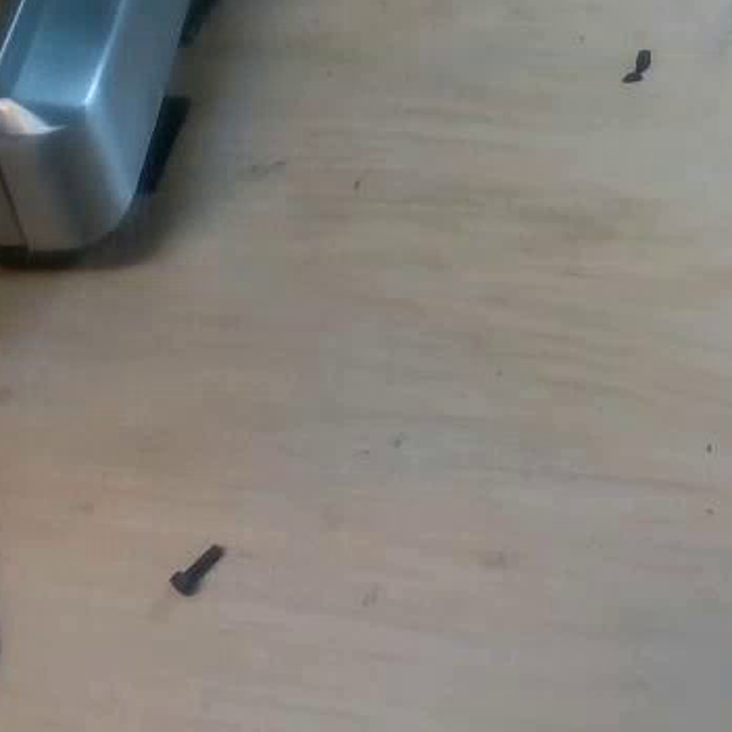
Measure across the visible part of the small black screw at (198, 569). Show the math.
Real size ≈ 1.4 cm
Edge pixels: (177, 592), (222, 546)
Size in the image = √((222 - 177)² + (592 - 546)²) = 64 px
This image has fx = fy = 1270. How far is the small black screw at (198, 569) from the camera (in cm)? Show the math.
Distance from the camera = focal length · real size / size in the image = 1270 · 1.4 / 64 = 27.8 cm
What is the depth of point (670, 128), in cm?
35.8
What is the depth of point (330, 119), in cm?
37.9
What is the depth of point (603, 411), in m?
0.310
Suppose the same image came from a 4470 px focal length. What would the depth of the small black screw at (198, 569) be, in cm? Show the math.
Distance from the camera = focal length · real size / size in the image = 4470 · 1.4 / 64 = 97.8 cm
